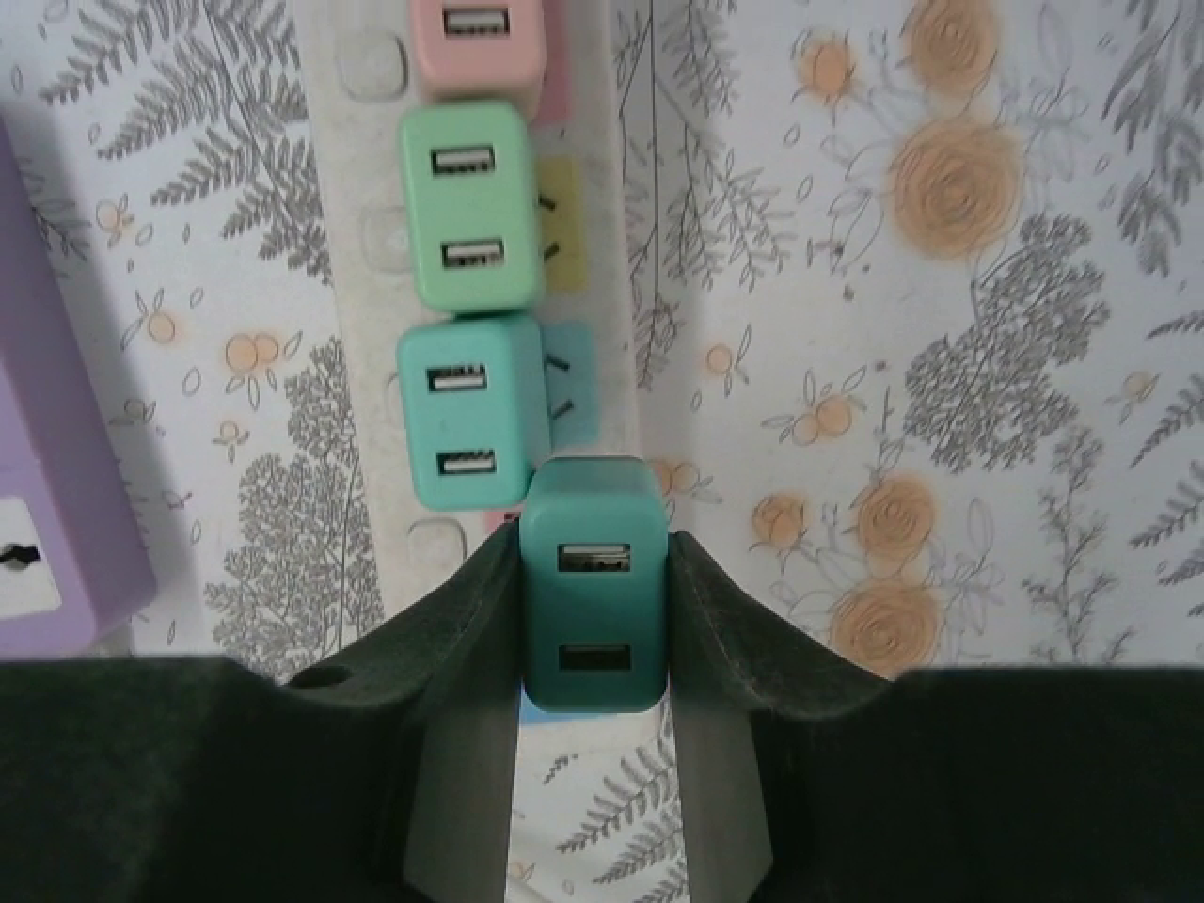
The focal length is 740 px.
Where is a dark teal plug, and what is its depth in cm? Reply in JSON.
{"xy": [591, 612], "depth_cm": 12.6}
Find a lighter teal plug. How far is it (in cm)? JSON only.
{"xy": [471, 411], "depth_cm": 15.4}
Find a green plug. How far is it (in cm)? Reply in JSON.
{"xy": [471, 204], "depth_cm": 14.6}
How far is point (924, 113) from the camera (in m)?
0.221
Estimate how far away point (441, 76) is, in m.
0.139
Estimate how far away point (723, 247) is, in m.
0.226
